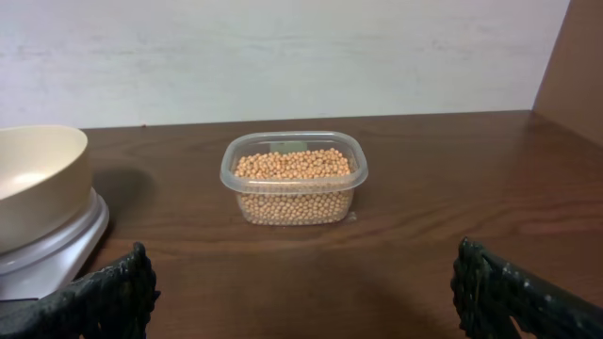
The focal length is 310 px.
Q: Does aligning the hand with the scale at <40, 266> involve moving right? (yes/no)
A: no
Q: Quick one: lateral offset from the jaws to the bowl at <61, 175>?
A: left by 21.1 cm
Q: How far forward along the gripper's axis does the scale sit relative to the gripper's fingertips?
A: ~14.0 cm
